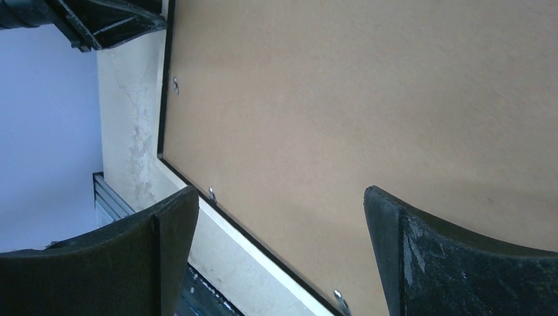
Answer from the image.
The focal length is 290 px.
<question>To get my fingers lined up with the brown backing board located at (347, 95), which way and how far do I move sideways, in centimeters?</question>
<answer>Right 5.0 centimeters</answer>
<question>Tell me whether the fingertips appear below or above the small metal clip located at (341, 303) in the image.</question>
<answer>Above</answer>
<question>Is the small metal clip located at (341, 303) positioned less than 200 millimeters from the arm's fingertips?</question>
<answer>Yes</answer>
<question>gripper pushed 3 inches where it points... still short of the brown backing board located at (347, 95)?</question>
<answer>Yes</answer>
